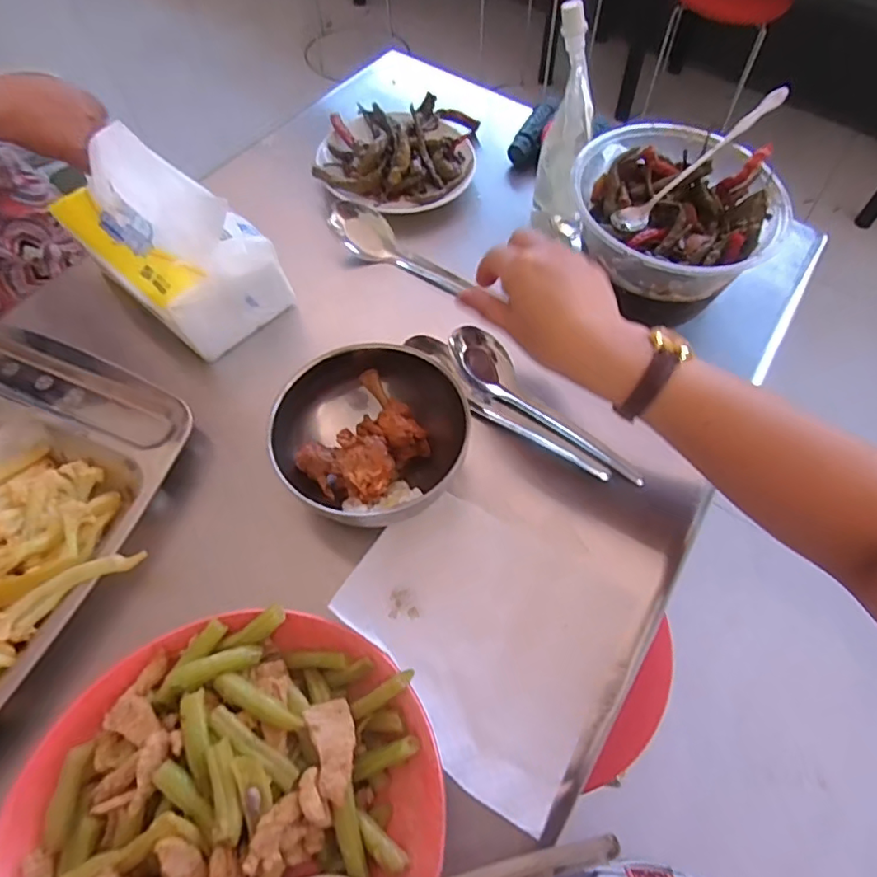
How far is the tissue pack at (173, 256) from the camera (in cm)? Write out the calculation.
Edge pixels: (91, 137), (285, 311)
Actual span across the view ≈ 19.7 cm
Span in the image = √((285 - 91)² + (311 - 137)²) = 261 px
Focal length ≈ 550 px
Distance from the camera = focal length · actual span / span in the image = 550 · 19.7 / 261 = 41.5 cm
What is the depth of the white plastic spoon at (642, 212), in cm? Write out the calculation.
Edge pixels: (615, 229), (789, 93)
Actual span across the view ≈ 17.9 cm
Span in the image = √((789 - 615)² + (229 - 93)²) = 221 px
Distance from the camera = focal length · actual span / span in the image = 550 · 17.9 / 221 = 44.5 cm
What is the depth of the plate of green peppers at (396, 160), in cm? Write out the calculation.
Edge pixels: (316, 155), (475, 156)
Actual span across the view ≈ 15.3 cm
Span in the image = √((475 - 316)² + (156 - 155)²) = 159 px
Distance from the camera = focal length · actual span / span in the image = 550 · 15.3 / 159 = 52.9 cm
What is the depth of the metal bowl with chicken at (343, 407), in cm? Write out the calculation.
Edge pixels: (267, 436), (470, 435)
Actual span across the view ≈ 14.1 cm
Span in the image = √((470 - 267)² + (436 - 435)²) = 203 px
Distance from the camera = focal length · actual span / span in the image = 550 · 14.1 / 203 = 38.2 cm
